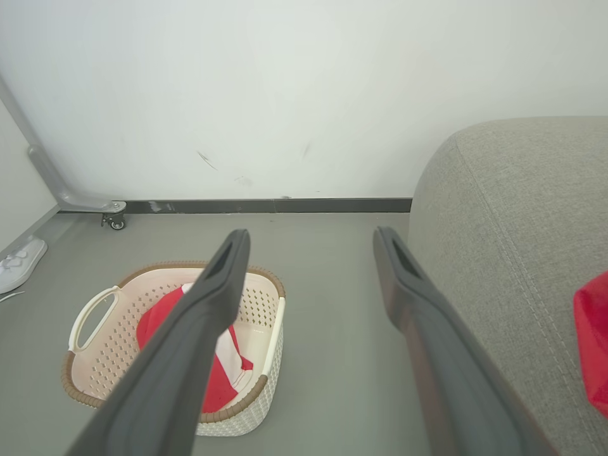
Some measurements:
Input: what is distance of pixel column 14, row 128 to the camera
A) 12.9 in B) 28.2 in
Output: B)
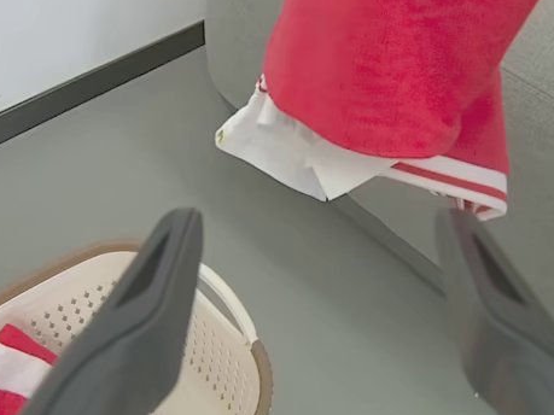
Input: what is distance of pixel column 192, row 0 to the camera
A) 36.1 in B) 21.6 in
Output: A)
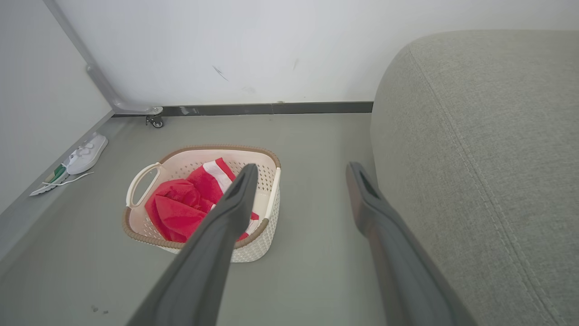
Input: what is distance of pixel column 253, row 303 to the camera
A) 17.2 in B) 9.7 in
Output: A)
